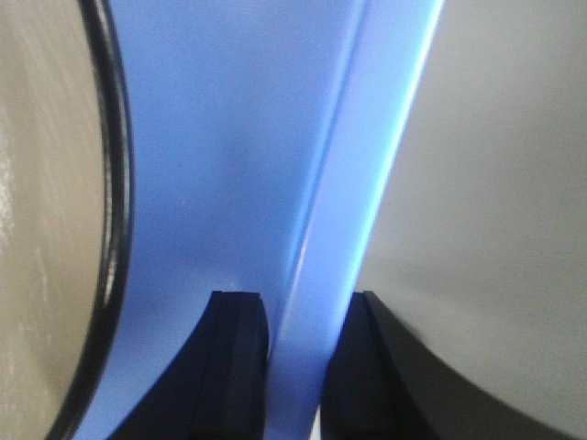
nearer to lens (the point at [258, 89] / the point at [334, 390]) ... point at [334, 390]
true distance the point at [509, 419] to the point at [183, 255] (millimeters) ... 121
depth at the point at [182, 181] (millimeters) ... 175
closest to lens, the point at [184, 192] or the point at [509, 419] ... point at [509, 419]
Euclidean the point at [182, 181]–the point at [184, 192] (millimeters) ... 5
